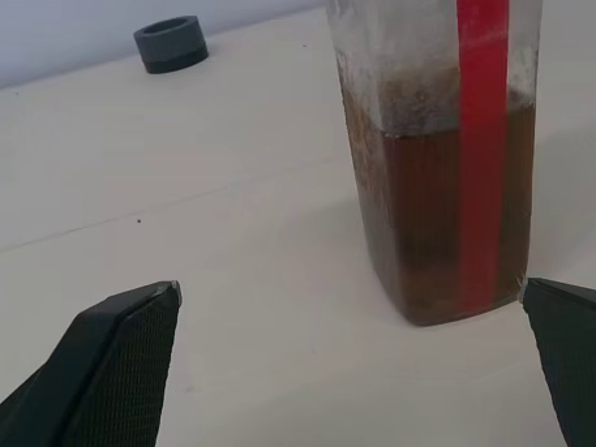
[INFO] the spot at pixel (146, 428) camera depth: 3.2 in
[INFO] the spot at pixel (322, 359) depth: 6.5 in
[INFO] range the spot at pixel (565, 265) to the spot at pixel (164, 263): 6.4 in
